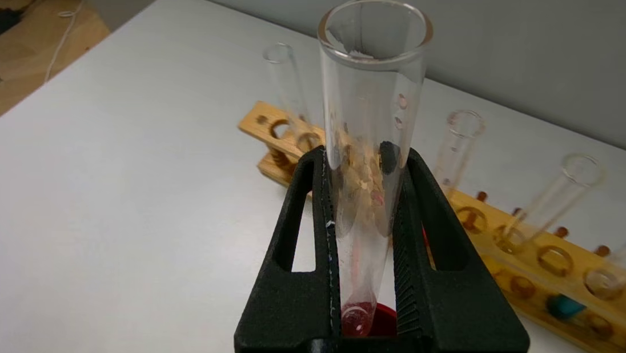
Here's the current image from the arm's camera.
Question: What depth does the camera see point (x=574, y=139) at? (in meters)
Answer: 0.388m or so.

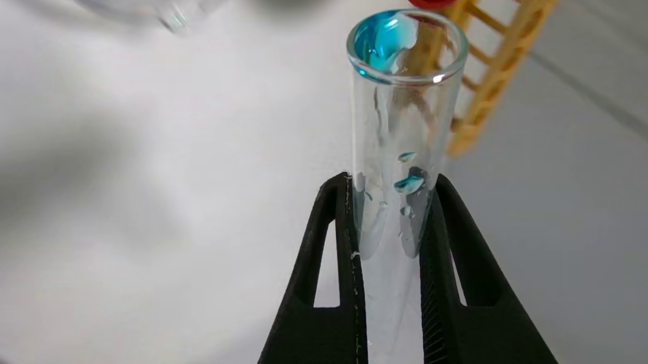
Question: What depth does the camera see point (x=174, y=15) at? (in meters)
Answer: 0.216m or so.

